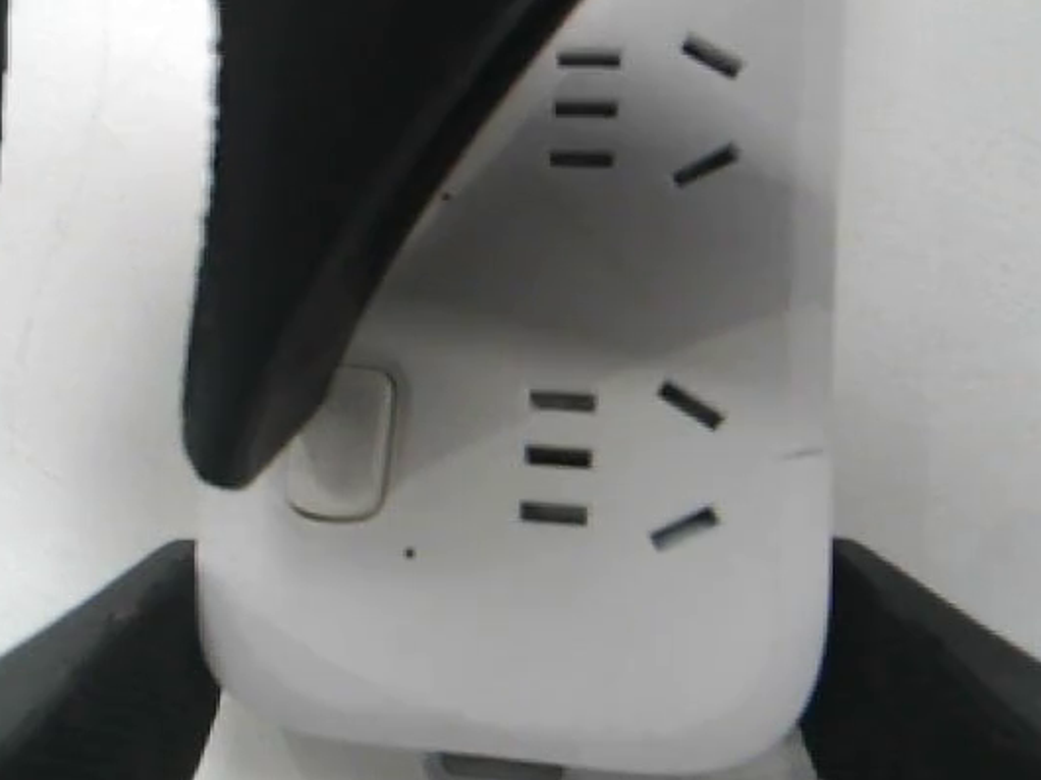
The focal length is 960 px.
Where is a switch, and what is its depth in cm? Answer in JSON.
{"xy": [340, 454], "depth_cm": 10.8}
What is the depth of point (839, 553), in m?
0.111
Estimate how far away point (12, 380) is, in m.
0.148
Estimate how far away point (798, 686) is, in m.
0.099
